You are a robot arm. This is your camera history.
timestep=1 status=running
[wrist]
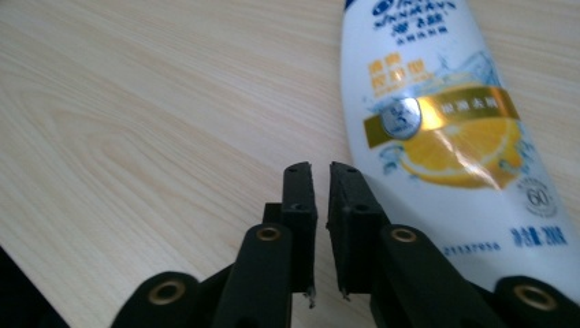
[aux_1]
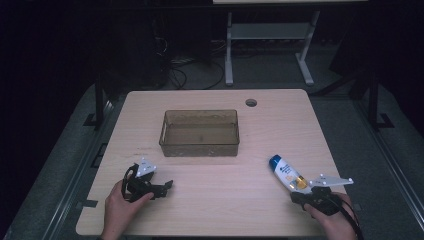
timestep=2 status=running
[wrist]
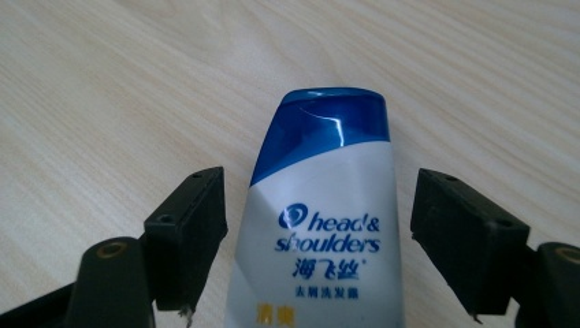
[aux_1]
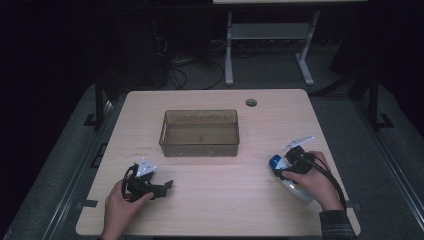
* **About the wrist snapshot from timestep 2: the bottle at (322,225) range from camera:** 93 mm.
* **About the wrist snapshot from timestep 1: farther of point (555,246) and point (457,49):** Point (457,49).
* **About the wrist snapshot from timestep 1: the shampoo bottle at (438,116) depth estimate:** 104 mm.
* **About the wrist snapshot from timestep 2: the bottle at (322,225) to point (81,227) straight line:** 108 mm.
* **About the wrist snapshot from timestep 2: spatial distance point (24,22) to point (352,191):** 193 mm.
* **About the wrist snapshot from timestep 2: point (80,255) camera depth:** 127 mm.
